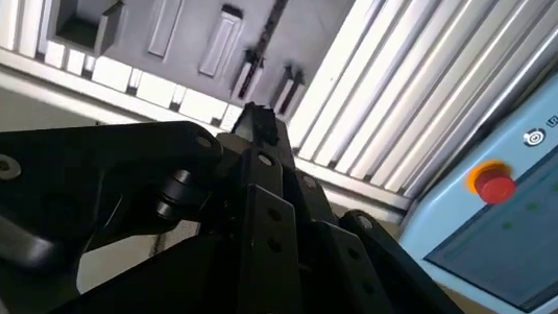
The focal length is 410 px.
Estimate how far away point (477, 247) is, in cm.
41.0
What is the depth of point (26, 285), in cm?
6.5
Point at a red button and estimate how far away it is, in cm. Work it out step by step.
Position in the image: (494, 186)
Edge pixels: (486, 169), (503, 202)
Size in the image = √((503 - 486)² + (202 - 169)²) = 37 px
Real size ≈ 3.1 cm
Depth = focal length · real size / size in the image = 410 · 3.1 / 37 = 34.4 cm
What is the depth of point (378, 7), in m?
0.320
